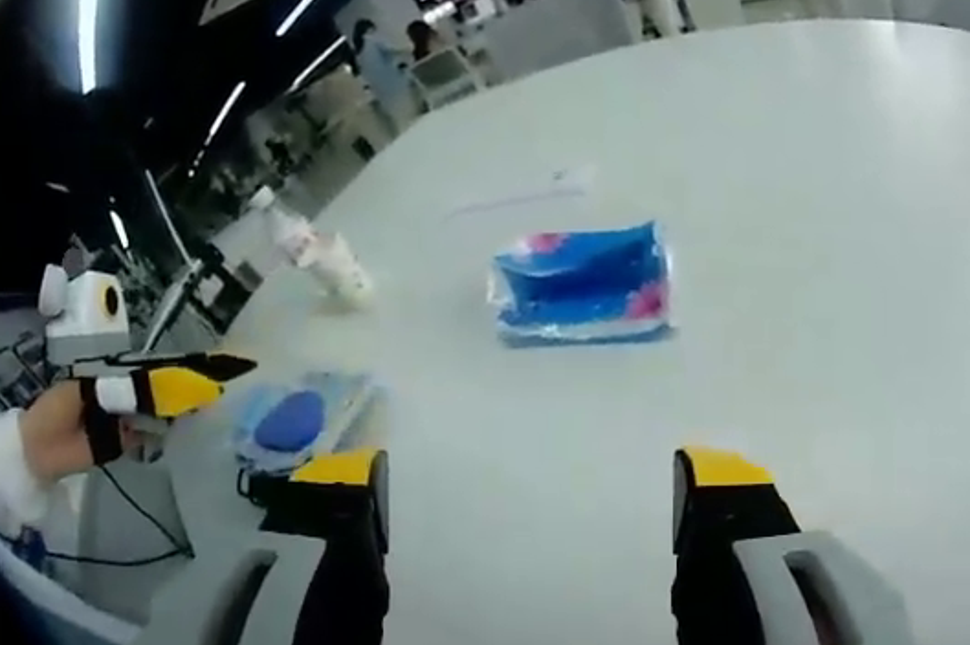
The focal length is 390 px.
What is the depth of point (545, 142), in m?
0.536
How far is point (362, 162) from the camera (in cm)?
490.9
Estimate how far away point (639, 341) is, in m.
0.238
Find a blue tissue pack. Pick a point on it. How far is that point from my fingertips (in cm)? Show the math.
Where the fingertips would meet: at (554, 438), depth ≈ 12.8 cm
Blue tissue pack: at (587, 286), depth ≈ 27.8 cm
Ahead = object depth - fingertip depth = 27.8 - 12.8 = 15.0 cm
Right of the fingertips ≈ 3.6 cm
Down from the fingertips ≈ -5.0 cm
Distance = √(ahead² + right² + down²) = √(15.0² + 3.6² + (-5.0)²) = 16.2 cm
